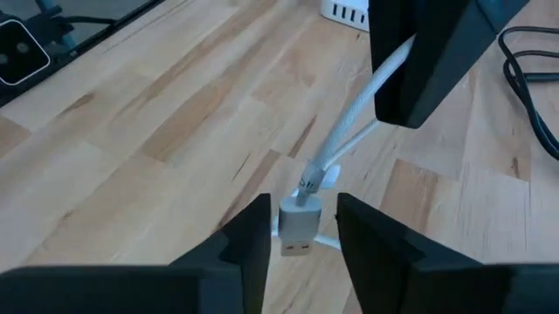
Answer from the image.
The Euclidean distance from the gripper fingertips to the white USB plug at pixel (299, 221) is 1.2 cm.
